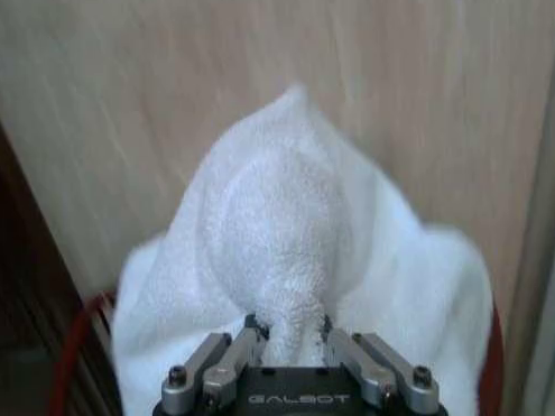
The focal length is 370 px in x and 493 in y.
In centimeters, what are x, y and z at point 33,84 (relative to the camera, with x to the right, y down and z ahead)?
(-21.9, -8.3, 31.7)

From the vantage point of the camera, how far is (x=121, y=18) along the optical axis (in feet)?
0.968

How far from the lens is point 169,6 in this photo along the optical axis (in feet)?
0.957

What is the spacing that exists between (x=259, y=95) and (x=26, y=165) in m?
0.238

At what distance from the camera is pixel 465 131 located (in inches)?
13.19

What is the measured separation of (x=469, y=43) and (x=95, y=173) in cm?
35.1

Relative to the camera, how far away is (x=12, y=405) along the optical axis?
0.700 meters

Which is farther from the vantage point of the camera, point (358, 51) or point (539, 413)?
point (539, 413)

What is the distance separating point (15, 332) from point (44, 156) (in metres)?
0.404

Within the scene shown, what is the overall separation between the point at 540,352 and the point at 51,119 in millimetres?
537

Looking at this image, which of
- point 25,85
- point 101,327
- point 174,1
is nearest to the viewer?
point 174,1

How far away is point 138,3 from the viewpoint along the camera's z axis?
0.291m

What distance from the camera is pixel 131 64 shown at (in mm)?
311

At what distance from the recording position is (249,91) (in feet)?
1.053

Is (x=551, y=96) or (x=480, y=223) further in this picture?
(x=480, y=223)

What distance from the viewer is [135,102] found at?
0.325 meters

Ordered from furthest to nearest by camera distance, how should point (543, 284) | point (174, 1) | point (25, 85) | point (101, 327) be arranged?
point (101, 327)
point (543, 284)
point (25, 85)
point (174, 1)

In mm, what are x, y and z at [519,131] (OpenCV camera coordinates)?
(221, -52, 334)

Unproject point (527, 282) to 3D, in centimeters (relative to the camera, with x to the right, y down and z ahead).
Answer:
(26.4, 5.9, 38.8)

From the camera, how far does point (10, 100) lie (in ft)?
1.059

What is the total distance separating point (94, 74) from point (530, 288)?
459 mm

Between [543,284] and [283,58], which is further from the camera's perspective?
[543,284]

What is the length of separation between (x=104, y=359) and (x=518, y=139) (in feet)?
1.613
